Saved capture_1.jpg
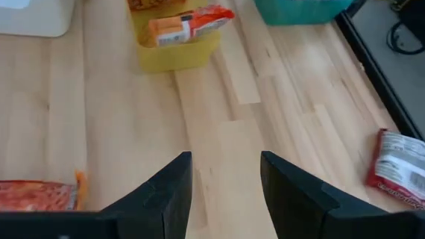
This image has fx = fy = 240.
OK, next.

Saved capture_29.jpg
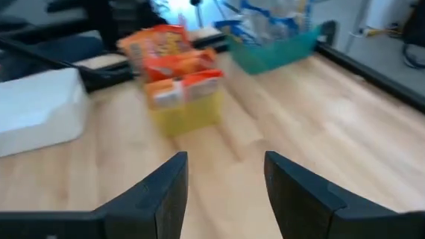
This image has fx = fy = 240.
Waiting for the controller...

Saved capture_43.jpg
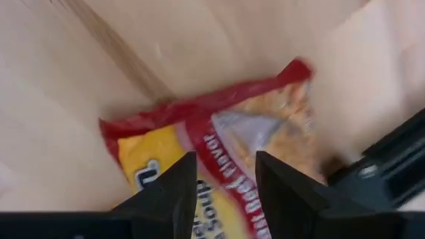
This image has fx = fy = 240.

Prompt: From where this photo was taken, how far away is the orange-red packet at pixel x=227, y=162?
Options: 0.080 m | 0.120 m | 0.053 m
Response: 0.120 m

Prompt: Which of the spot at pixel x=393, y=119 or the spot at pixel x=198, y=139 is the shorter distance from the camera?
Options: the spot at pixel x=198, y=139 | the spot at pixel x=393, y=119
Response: the spot at pixel x=198, y=139

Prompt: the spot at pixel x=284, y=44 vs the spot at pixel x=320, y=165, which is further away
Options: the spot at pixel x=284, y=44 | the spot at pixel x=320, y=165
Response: the spot at pixel x=320, y=165

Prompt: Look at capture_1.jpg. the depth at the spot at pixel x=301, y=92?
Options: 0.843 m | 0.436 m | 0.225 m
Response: 0.436 m

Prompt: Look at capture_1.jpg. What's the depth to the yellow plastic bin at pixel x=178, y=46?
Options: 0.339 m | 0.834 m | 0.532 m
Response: 0.339 m

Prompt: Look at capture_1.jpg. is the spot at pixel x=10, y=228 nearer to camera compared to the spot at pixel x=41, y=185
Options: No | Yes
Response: Yes

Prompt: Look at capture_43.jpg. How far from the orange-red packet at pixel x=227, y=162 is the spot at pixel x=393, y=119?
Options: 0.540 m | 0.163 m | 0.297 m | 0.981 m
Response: 0.163 m

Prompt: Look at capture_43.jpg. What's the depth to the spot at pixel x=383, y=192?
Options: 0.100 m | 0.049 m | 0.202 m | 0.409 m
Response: 0.202 m

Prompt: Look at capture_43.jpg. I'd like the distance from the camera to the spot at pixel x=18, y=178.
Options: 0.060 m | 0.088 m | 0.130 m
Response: 0.130 m

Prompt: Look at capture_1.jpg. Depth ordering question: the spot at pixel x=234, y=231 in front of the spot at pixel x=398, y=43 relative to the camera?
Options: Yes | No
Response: Yes

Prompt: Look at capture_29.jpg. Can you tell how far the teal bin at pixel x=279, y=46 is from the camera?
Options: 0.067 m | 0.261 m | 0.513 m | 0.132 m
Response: 0.513 m

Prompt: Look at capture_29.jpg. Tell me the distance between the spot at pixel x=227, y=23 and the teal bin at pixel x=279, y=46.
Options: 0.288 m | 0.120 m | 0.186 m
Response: 0.120 m

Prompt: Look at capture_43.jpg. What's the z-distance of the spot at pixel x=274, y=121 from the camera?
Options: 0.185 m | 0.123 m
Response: 0.123 m

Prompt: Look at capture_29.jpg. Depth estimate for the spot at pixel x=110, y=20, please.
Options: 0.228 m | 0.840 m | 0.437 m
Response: 0.840 m

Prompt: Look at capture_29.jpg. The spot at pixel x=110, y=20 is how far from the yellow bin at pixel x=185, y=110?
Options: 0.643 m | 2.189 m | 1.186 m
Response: 0.643 m

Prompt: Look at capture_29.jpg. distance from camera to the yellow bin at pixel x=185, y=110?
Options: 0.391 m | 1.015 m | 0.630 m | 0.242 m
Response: 0.391 m

